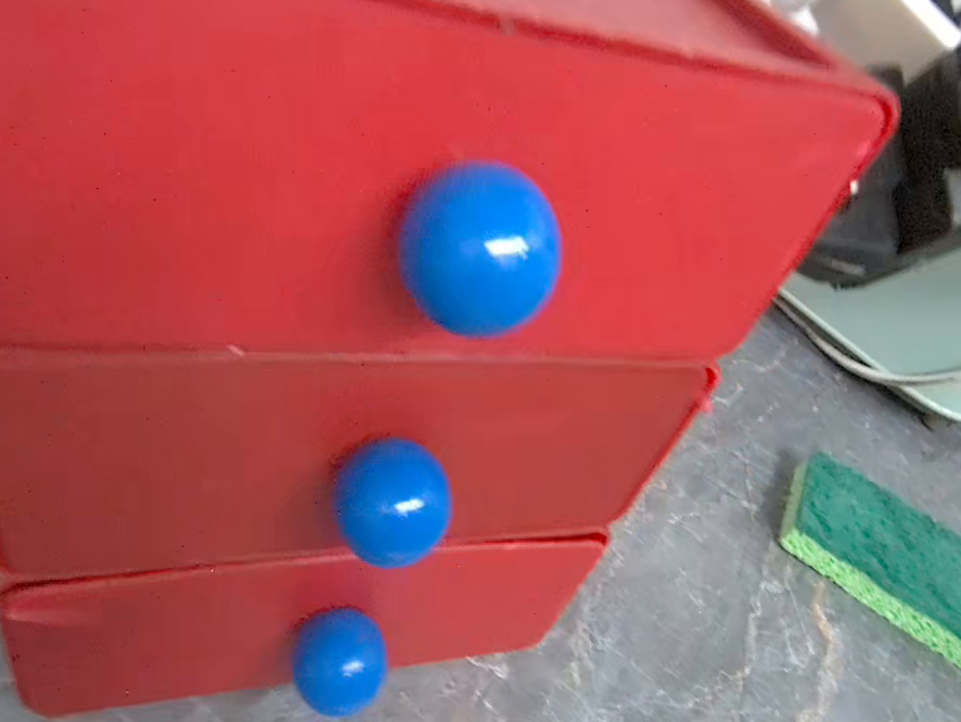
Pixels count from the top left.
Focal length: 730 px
Can you work out the 3D position of the blue knob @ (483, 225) relative to the camera? Please use x right, y up, z forward and give the numbers in inches.
=> (0.3, 0.9, 4.9)
x, y, z in inches of the wavy green-topped sponge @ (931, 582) relative to the camera (x right, y up, z forward)?
=> (9.7, -3.9, 14.5)
